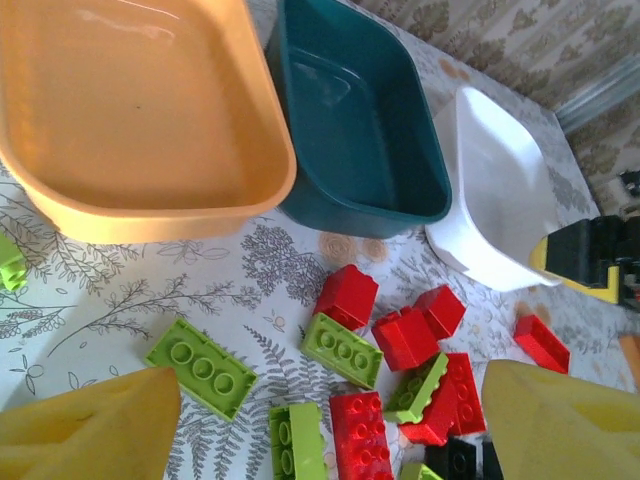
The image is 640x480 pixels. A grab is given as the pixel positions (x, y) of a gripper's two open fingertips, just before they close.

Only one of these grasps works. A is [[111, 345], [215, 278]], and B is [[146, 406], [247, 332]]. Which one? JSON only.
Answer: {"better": "B", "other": "slips"}

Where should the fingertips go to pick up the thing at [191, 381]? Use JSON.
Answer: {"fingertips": [[170, 411], [225, 335]]}

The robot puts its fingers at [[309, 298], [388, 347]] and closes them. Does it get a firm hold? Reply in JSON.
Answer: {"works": false, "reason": "blocked"}

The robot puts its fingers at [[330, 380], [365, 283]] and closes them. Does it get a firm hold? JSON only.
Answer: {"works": true}

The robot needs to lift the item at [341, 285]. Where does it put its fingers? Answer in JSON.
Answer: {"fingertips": [[303, 317], [379, 379]]}

